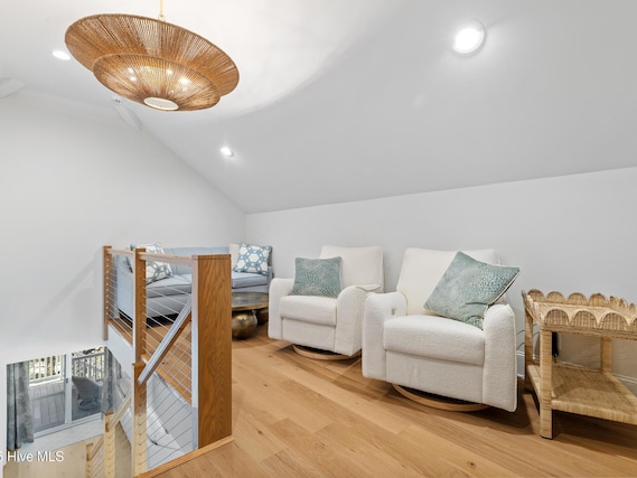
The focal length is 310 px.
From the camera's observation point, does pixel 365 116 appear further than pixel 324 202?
No

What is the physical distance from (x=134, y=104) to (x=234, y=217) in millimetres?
1922

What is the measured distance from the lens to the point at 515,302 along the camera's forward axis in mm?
2211

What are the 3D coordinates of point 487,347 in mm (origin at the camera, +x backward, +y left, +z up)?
(-1582, -864, -556)

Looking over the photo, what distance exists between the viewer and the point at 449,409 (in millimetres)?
1750

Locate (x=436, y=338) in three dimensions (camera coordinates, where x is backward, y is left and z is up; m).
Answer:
(-1.70, -0.64, -0.55)

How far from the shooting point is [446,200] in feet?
8.45

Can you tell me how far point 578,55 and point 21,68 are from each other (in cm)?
429

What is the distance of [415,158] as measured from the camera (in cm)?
249

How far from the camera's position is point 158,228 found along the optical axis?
4074 millimetres

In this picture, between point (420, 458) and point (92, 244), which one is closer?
point (420, 458)

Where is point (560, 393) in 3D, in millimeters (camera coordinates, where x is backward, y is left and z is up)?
(-1530, -1198, -765)

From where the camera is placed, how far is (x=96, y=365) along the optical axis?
4.33 metres

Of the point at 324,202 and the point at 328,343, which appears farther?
the point at 324,202

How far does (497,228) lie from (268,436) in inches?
80.2

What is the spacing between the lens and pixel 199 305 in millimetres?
1465

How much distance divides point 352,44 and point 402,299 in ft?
5.69

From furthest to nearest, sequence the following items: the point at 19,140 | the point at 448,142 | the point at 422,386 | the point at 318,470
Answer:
the point at 19,140 > the point at 448,142 > the point at 422,386 > the point at 318,470

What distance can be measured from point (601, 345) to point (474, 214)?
3.64 ft

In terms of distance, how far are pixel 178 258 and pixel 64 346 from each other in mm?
2861

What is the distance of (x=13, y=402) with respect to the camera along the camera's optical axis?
3444mm

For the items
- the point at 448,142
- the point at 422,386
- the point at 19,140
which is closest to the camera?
the point at 422,386

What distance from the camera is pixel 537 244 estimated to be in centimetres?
210
